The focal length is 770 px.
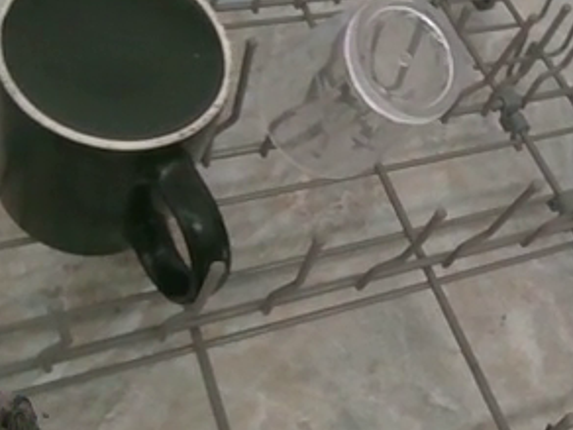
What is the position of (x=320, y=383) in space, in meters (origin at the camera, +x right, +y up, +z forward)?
(0.017, -0.077, 0.358)

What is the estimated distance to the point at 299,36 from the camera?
1.587ft

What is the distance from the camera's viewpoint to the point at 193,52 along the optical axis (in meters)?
0.283

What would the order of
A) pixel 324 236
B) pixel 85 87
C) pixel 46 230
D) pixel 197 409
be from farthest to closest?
pixel 324 236 → pixel 197 409 → pixel 46 230 → pixel 85 87

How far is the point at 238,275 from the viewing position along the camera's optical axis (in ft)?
1.256

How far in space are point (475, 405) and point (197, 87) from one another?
19.7 cm

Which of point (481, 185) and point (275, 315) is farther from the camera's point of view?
point (481, 185)

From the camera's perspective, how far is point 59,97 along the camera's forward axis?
260 mm

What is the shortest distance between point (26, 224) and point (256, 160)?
13.0cm

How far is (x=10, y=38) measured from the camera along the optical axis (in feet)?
0.864

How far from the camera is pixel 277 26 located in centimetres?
48.7

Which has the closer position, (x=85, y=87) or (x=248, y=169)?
(x=85, y=87)

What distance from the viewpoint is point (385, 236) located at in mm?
399

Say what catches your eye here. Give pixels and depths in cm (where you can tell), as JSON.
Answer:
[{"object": "black mug", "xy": [101, 99], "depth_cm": 26.5}, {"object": "small clear glass", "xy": [395, 63]}]

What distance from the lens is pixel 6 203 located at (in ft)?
1.073

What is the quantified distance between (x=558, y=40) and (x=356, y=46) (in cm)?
27.6

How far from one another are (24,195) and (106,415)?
0.101 metres

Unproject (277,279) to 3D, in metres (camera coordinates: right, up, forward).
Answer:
(-0.003, -0.031, 0.386)
